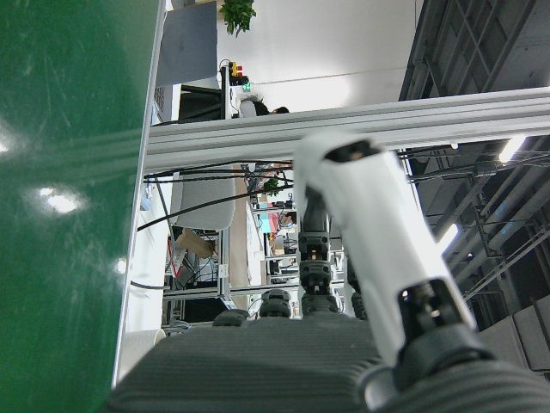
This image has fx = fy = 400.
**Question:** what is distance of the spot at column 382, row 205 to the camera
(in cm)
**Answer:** 16.0 cm

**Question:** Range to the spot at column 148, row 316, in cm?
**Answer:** 106.2 cm

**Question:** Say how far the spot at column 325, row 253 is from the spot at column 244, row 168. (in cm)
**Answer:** 36.4 cm

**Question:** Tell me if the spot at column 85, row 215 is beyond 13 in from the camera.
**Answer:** no

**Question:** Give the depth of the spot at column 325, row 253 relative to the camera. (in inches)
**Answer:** 9.9 in

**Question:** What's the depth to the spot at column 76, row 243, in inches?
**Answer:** 9.3 in

